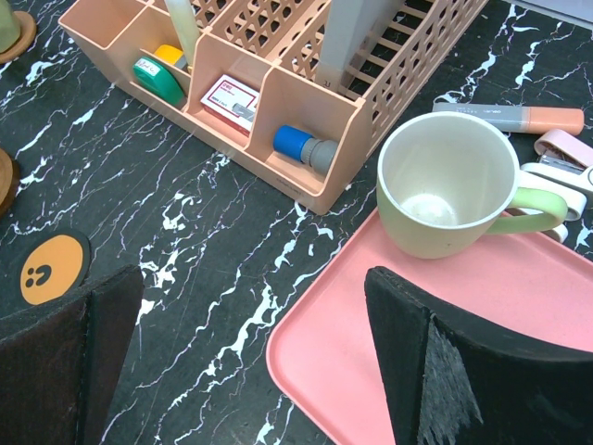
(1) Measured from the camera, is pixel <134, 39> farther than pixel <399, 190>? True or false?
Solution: True.
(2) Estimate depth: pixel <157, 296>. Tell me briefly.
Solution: That's 36.4 centimetres.
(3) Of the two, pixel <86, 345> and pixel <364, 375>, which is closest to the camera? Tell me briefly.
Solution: Pixel <86, 345> sits closer.
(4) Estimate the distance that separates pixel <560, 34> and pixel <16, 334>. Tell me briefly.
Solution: Just about 48.5 centimetres.
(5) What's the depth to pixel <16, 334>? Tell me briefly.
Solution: I'd say 7.7 centimetres.
